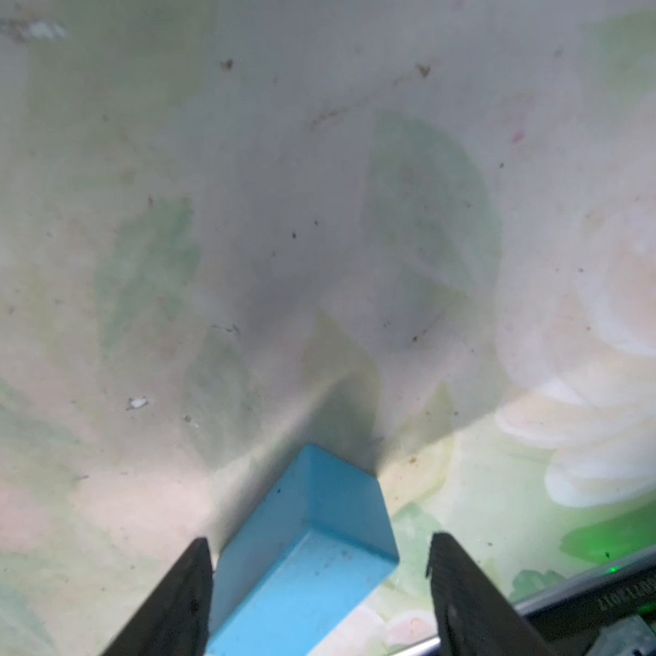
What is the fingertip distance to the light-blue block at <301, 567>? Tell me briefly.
My estimate: 0.7 centimeters.
